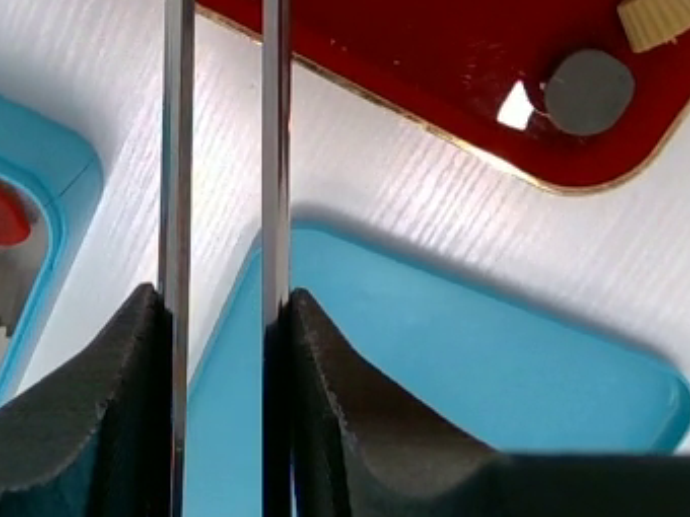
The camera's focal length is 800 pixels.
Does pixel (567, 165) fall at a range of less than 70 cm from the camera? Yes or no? Yes.
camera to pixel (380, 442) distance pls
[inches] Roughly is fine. Depth: 3 in.
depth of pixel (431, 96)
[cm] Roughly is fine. It's about 28 cm away.
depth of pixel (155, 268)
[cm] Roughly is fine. Pixel (155, 268) sits about 30 cm away.
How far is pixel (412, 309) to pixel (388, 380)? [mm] About 211 mm.
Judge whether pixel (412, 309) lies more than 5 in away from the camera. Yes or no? Yes.
